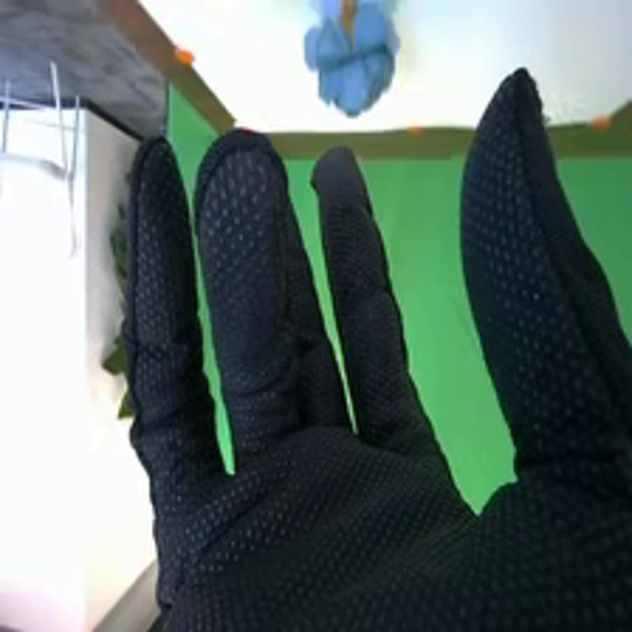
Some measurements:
The surface at 277,509 vs the surface at 351,105, which is nearer the lens?
That would be the surface at 277,509.

The surface at 376,83 vs the surface at 266,469, which is nearer the lens?
That would be the surface at 266,469.

The blue flower at 351,57 vs the surface at 297,512, which is nearer the lens?
That would be the surface at 297,512.

The surface at 139,32 vs the surface at 362,63, which is nearer the lens?
That would be the surface at 362,63.

If I drew a straight line from the surface at 376,83 to the blue flower at 351,57, how long would it be?
Roughly 1.5 cm.

